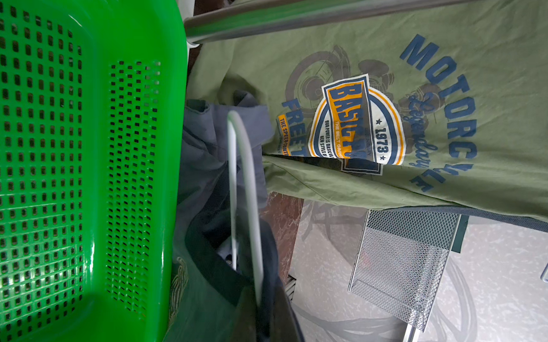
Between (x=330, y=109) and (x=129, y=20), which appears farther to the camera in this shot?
(x=330, y=109)

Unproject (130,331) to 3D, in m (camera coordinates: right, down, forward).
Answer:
(-0.155, 0.163, 0.218)

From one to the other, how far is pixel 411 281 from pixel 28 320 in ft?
2.414

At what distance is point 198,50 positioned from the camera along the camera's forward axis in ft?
0.835

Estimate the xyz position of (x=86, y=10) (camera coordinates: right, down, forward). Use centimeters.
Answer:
(-15.7, -12.5, 17.4)

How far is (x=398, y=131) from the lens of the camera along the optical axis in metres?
0.298

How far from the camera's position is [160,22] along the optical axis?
0.165 meters

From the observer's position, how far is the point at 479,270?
0.541 m

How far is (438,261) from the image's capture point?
54.8 cm

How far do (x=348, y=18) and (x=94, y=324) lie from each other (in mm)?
367

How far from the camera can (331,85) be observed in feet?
1.014

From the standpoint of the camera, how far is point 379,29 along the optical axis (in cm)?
25.9

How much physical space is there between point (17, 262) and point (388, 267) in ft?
2.334

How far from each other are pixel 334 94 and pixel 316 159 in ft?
0.363

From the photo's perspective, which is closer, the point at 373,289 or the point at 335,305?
the point at 373,289

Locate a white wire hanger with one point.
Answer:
(246, 172)

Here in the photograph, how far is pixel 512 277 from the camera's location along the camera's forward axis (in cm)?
51.2

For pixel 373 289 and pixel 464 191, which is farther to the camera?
pixel 373 289
